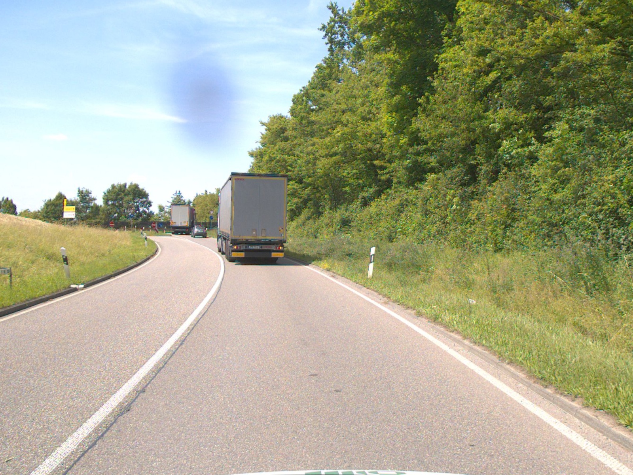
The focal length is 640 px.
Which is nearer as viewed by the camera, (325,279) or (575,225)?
(575,225)

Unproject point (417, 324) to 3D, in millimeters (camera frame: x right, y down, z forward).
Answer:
(1685, 1384, 10681)

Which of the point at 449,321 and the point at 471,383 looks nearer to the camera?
the point at 471,383

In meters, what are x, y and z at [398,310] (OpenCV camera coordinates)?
(1.63, 1.37, 12.68)

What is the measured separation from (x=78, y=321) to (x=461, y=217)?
13.3 m

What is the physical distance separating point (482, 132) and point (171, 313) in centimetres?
1278

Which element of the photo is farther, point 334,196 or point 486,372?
point 334,196

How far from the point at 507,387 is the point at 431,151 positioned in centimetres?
2290

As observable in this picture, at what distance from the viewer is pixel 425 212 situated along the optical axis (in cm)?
2574

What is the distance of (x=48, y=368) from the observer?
7252 millimetres

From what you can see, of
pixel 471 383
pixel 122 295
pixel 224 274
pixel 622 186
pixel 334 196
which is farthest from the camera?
pixel 334 196

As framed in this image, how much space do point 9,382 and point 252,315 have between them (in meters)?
5.39

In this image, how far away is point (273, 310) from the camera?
1250 cm

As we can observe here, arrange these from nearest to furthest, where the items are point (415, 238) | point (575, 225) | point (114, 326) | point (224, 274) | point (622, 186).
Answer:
1. point (114, 326)
2. point (622, 186)
3. point (575, 225)
4. point (224, 274)
5. point (415, 238)

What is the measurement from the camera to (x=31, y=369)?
7.22 m

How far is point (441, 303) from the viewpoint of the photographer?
467 inches

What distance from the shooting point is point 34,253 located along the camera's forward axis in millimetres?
23490

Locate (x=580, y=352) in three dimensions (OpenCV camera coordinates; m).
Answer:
(2.98, 1.24, 7.19)

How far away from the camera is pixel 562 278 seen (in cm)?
1093

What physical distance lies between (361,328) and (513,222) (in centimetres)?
791

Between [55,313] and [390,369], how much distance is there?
7.78 metres

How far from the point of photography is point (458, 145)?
23.1 meters

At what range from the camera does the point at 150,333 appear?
9.66m
